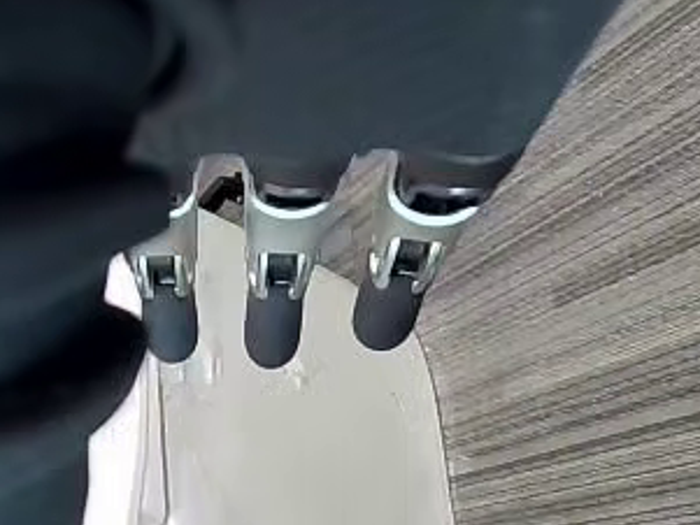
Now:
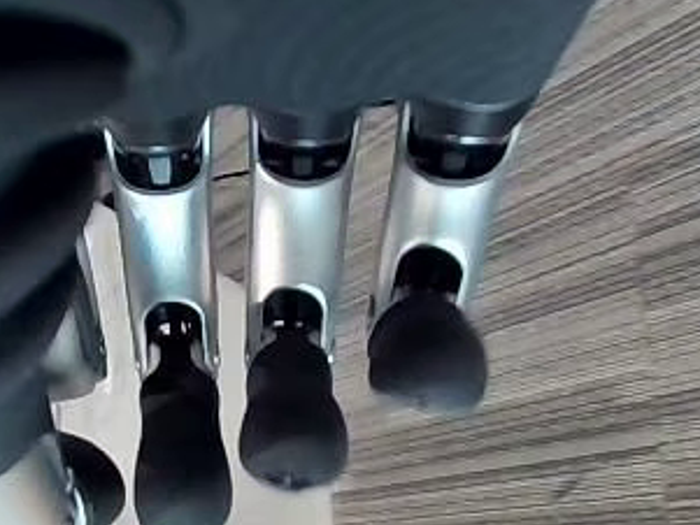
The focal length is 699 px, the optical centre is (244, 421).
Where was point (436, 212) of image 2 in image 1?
moved
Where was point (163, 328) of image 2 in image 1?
moved
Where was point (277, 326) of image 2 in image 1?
moved
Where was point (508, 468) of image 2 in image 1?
[654, 424]
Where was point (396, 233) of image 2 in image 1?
on the gripper
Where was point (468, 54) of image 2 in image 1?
on the gripper
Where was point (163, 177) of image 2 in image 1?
on the gripper
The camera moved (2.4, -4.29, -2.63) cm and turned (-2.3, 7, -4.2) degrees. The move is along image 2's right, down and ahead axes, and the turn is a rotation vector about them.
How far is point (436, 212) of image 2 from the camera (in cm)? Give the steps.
In image 1: it moved, so can't triangulate
Depth ≈ 11.4 cm
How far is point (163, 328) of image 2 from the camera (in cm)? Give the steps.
In image 1: it moved, so can't triangulate
Depth ≈ 13.2 cm
